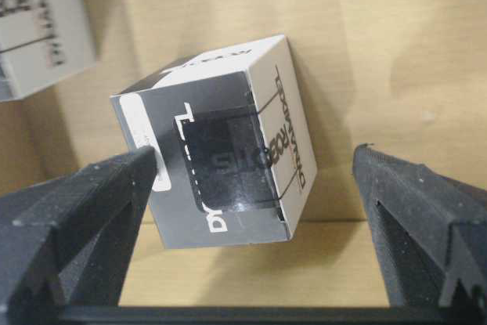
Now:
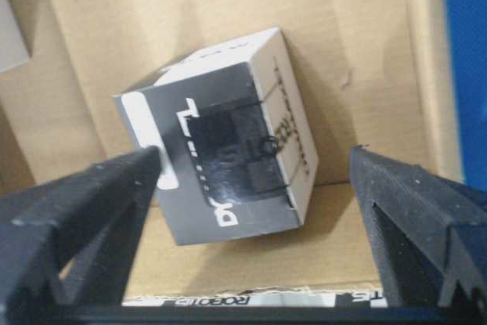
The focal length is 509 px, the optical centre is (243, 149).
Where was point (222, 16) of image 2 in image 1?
[230, 19]
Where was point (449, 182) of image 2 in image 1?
on the gripper
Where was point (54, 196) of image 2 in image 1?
on the gripper
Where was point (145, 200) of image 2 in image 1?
on the gripper
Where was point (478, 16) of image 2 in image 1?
out of view
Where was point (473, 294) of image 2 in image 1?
on the gripper
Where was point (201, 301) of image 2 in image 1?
out of view
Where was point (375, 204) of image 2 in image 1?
on the gripper
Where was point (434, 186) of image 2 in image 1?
on the gripper
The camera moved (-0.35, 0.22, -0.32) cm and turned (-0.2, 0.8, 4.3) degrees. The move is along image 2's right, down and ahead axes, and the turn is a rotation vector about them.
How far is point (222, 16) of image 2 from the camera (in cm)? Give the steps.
Same point in image 1: (230, 19)
Lens distortion: small
Without the rotation = (230, 19) rotated by (0.2, -0.8, -4.3) degrees = (213, 19)
Disparity in x = 213 - 222 = -9 px, too small to triangulate
Estimated depth: about 19.7 cm
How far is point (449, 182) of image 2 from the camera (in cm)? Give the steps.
Same point in image 1: it moves with the camera, so can't triangulate
Estimated depth: about 11.4 cm
